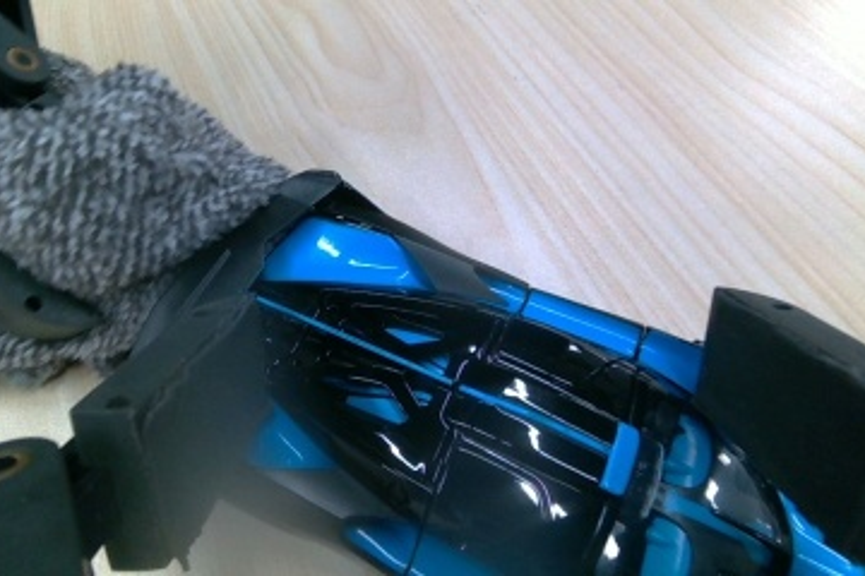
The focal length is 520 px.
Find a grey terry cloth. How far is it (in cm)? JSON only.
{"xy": [99, 183], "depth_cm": 9.4}
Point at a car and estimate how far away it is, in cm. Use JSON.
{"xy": [488, 428], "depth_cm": 8.6}
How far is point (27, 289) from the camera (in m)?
0.098
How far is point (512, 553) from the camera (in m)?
0.083
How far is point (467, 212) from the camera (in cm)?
15.0
